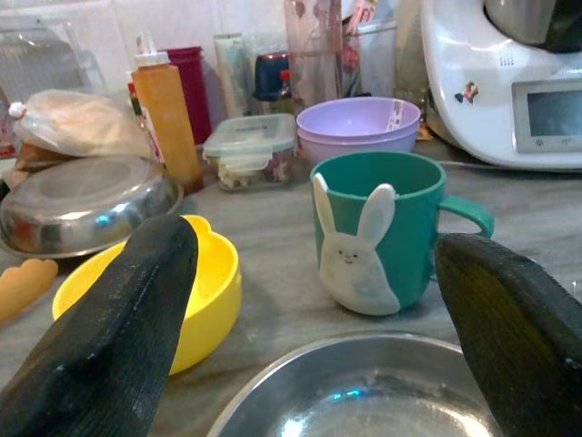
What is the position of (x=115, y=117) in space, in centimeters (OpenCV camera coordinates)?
(-22.3, -12.8, 45.6)

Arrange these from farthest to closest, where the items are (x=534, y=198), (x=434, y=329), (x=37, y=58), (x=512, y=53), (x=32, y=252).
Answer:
(x=37, y=58) → (x=512, y=53) → (x=534, y=198) → (x=32, y=252) → (x=434, y=329)

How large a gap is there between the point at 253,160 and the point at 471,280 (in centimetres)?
35.4

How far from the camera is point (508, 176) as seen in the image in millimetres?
422

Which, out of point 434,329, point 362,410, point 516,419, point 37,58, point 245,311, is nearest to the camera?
point 516,419

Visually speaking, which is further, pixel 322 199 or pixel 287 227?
pixel 287 227

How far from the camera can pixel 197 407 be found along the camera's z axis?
20.1 cm

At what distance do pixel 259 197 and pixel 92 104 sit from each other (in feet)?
0.807

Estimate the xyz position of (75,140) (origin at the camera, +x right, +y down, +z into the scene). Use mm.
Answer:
(-247, -90, 414)

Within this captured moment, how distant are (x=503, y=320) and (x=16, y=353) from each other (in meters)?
0.295

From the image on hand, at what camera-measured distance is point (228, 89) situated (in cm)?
63.0

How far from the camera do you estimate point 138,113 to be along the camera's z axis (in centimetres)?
51.8

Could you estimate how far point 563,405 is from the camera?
2.26 inches

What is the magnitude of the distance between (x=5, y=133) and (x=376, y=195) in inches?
28.04

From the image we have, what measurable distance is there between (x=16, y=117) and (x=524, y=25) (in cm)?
58.5

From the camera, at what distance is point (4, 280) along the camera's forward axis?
0.898 feet

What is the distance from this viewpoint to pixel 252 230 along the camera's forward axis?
0.371 m

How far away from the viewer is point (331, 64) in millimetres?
502

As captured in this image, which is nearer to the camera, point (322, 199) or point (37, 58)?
point (322, 199)

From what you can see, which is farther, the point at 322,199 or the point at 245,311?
the point at 245,311

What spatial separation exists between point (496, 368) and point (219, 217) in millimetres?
355

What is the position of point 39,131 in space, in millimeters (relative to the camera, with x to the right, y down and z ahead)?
(-282, -99, 405)

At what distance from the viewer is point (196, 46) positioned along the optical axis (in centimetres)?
60.6
